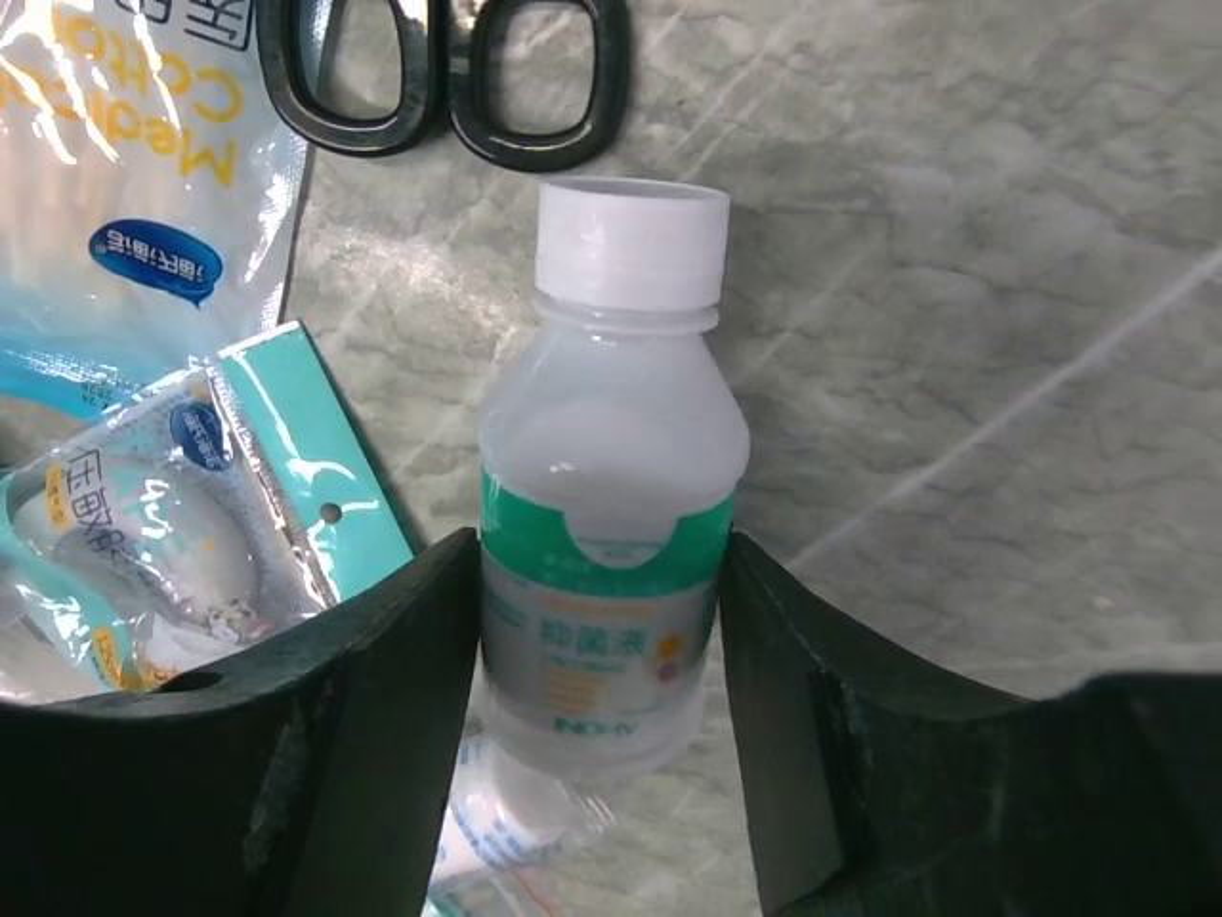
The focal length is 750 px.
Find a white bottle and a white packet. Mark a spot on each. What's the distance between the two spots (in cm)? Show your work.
White bottle: at (613, 428), depth ~ 11.1 cm
White packet: at (149, 161), depth ~ 13.5 cm
Difference across the image ~ 9.8 cm
Depth difference = 13.5 - 11.1 = 2.4 cm
Total distance = sqrt(difference across the image**2 + depth difference**2) = sqrt(9.8**2 + 2.4**2) = 10.1 cm
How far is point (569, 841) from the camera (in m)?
0.200
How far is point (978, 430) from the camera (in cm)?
14.5
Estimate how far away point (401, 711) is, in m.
0.094
